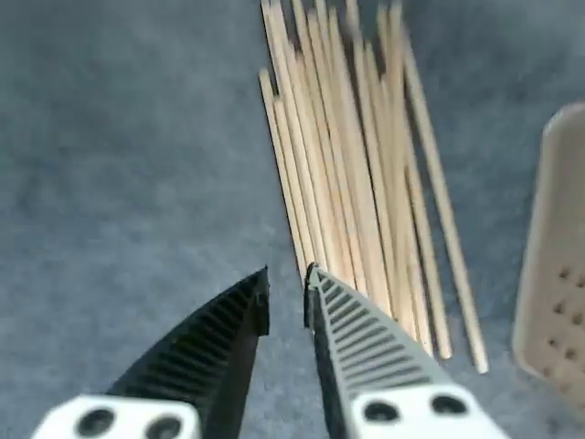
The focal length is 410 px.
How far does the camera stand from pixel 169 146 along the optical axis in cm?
23.3

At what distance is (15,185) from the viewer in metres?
0.242

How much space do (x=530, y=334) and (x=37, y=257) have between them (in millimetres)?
280

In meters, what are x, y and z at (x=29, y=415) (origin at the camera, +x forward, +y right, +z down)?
(0.257, -0.158, 0.125)

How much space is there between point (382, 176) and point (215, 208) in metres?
0.094

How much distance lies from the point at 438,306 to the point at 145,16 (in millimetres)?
225

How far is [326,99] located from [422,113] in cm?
5.2

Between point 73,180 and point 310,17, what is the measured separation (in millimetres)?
160

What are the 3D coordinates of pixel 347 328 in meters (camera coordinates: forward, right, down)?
(0.101, 0.015, 0.028)

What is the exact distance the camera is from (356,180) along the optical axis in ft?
0.729

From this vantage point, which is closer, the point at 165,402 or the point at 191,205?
the point at 165,402

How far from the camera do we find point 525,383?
0.231m

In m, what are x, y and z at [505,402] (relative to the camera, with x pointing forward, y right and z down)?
(0.233, 0.124, 0.105)

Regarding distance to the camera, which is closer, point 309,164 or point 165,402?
point 165,402

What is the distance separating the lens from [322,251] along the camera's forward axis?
22.7 centimetres

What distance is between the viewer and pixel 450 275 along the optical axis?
8.97 inches

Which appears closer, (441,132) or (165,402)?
(165,402)

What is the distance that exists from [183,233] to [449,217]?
147 mm

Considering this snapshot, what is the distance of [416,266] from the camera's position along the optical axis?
0.222 meters

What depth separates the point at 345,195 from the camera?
224 millimetres

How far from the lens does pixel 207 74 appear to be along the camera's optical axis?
0.751 ft
